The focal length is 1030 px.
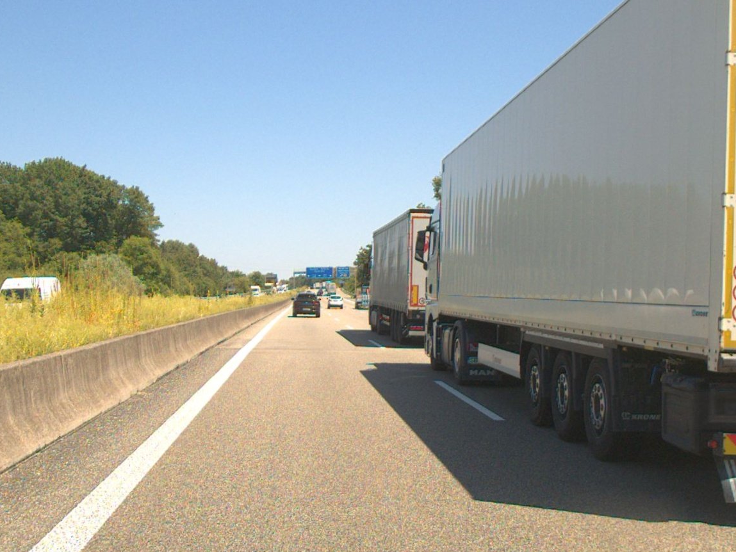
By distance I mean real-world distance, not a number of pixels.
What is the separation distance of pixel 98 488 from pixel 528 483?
137 inches

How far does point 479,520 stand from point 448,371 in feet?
44.3

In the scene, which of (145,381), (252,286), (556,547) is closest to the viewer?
(556,547)

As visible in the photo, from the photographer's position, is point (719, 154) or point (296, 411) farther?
point (296, 411)

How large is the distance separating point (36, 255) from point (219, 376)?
3.98 metres

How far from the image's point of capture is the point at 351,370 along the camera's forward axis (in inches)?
826

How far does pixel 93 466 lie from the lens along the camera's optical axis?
9.08 meters

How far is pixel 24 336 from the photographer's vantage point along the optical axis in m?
11.7

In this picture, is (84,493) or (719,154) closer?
(719,154)

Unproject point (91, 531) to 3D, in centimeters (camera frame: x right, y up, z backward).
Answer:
(-179, -158, -660)

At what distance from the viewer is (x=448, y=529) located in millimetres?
6834

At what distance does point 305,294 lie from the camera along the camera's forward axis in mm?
72441

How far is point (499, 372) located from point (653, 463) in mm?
8108

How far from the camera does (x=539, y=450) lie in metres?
10.4

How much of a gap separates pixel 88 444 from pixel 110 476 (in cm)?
191

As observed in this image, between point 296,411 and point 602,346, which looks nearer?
point 602,346

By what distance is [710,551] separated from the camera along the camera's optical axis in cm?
638

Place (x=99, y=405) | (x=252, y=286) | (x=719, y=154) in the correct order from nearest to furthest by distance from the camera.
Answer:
1. (x=719, y=154)
2. (x=99, y=405)
3. (x=252, y=286)

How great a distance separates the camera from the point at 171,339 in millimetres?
21416

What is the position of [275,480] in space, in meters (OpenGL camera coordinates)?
(-0.76, -1.61, -8.48)

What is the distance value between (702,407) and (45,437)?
19.8 feet

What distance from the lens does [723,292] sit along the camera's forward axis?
701 centimetres

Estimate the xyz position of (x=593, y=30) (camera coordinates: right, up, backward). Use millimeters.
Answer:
(2210, 2303, -10295)
